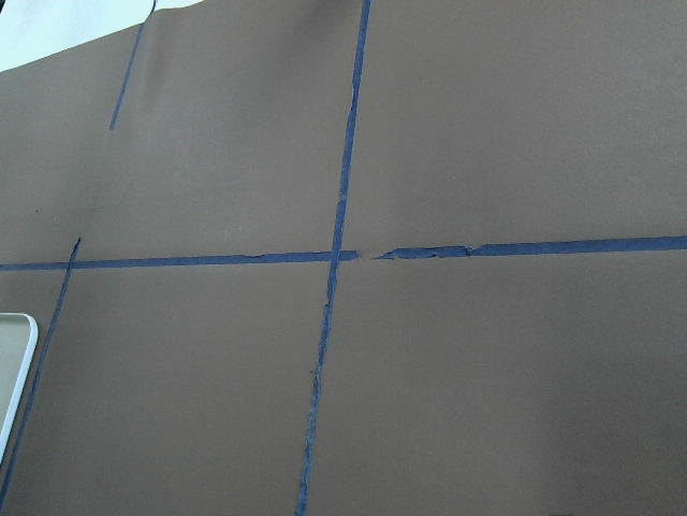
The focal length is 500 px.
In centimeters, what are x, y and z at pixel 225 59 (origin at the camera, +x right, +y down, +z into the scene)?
(-15.6, -25.9, 65.3)

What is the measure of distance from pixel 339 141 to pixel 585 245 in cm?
26.2

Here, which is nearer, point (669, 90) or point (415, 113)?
point (669, 90)

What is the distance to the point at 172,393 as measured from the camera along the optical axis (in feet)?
1.67

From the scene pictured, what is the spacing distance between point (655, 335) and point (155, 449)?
45.4cm

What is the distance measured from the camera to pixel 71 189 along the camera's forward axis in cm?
71.7

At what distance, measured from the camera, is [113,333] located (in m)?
0.58

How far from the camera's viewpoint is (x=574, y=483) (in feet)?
1.09

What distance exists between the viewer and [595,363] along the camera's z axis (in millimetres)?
349

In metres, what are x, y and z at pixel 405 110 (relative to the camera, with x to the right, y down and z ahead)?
(0.060, -0.146, 0.496)

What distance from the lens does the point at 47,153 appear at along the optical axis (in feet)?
2.56

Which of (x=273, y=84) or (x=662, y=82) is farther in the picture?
(x=273, y=84)

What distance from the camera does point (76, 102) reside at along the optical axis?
2.595 feet

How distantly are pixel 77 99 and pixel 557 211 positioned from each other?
29.48 inches

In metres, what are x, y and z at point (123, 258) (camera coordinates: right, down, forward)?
(-0.273, 0.003, 0.615)

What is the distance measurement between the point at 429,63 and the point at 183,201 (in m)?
0.33

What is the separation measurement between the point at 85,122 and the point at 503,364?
70.6 cm

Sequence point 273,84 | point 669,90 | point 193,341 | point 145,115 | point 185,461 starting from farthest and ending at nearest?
point 145,115 > point 273,84 > point 193,341 > point 185,461 > point 669,90

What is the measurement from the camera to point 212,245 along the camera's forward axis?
0.55 metres

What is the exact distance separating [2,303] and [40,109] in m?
0.35

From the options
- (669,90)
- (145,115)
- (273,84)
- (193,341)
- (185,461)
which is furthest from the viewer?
(145,115)

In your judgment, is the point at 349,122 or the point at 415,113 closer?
the point at 415,113

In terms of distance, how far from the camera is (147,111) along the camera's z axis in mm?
695
